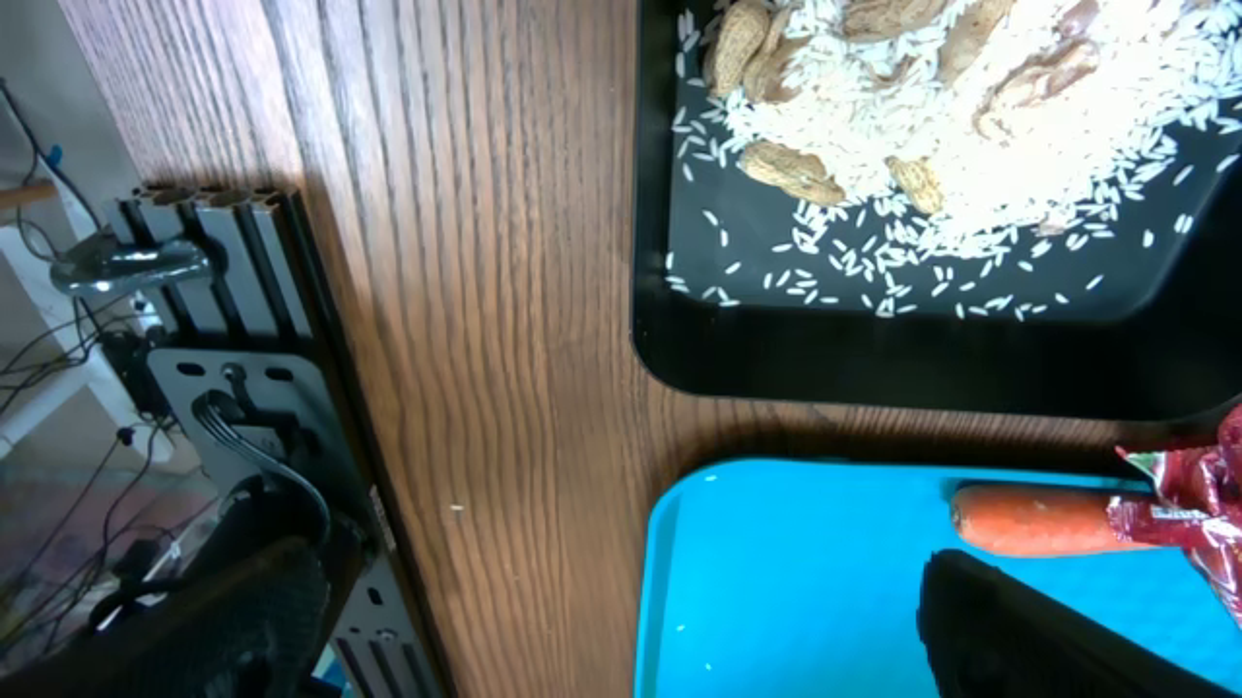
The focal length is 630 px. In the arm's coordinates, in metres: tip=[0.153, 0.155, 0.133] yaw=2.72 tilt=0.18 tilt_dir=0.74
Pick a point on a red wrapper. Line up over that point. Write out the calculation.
Red wrapper: at (1192, 522)
Spot straight below the gripper: (648, 251)
Error right in the picture ~ 0.197 m
Error up in the picture ~ -0.093 m
Picture right, in the arm's axes = (cos(yaw), sin(yaw)) = (cos(2.72), sin(2.72)) = (-0.912, 0.409)
Picture up, in the arm's axes = (-sin(yaw), cos(yaw)) = (-0.409, -0.912)
Move = error right * picture right + error up * picture up = 0.197 * (-0.912, 0.409) + (-0.093) * (-0.409, -0.912) = (-0.142, 0.165) m
New position = tip + move = (0.153, 0.155) + (-0.142, 0.165) = (0.011, 0.320) m
Distance to move = sqrt((-0.142)**2 + 0.165**2) = 0.218 m
Lined up before the move (within 0.02 m)? 0.218 >= 0.02, so no
